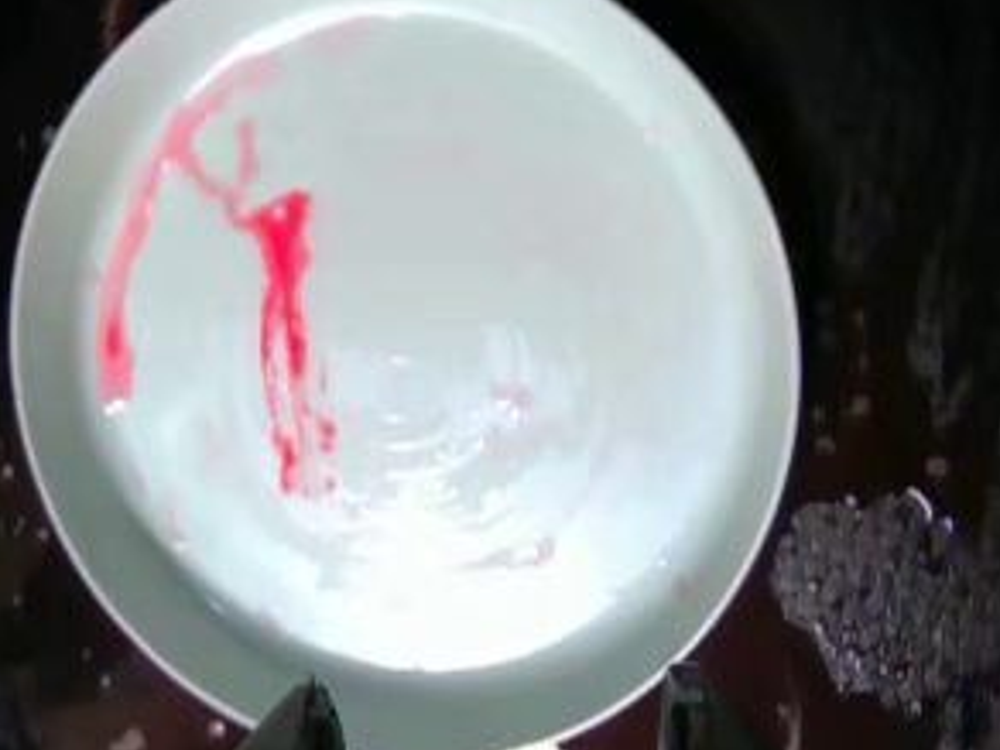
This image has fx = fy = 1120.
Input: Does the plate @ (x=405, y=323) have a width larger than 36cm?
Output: nope
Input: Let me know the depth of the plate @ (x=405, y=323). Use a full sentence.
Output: Along the camera's viewing axis, the plate @ (x=405, y=323) is 25.9cm out.
